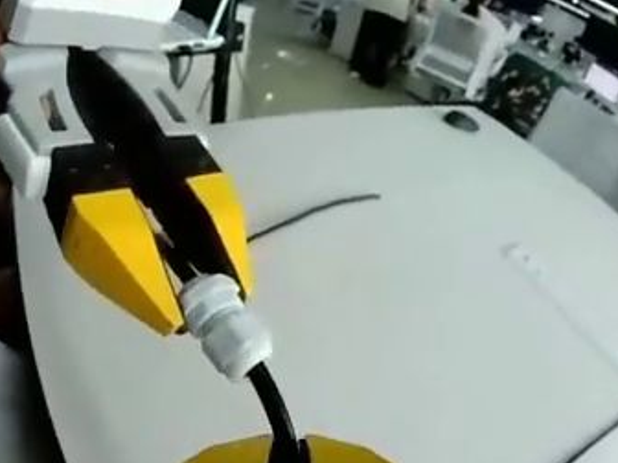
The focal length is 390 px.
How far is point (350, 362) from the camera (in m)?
0.335
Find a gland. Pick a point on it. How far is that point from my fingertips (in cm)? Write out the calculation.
Where the fingertips would meet: at (287, 427), depth ≈ 12.5 cm
Gland: at (221, 324), depth ≈ 11.1 cm
Forward = object depth − fingertip depth = 11.1 − 12.5 = -1.4 cm
Right of the fingertips ≈ -2.0 cm
Down from the fingertips ≈ -4.0 cm
Total distance = √(forward² + right² + down²) = √((-1.4)² + (-2.0)² + (-4.0)²) = 4.7 cm
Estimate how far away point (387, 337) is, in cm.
36.2
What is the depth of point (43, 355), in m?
0.286
